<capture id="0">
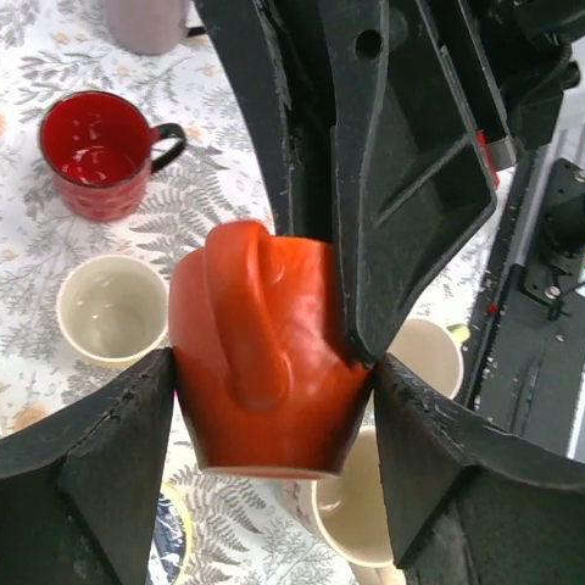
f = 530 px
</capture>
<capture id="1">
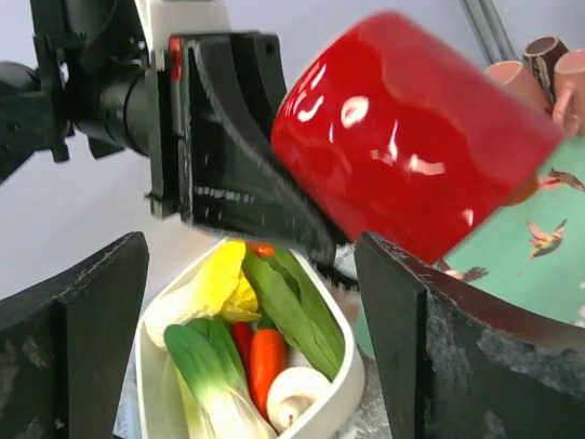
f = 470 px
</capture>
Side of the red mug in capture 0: left.
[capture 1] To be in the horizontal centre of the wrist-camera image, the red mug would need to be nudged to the left.
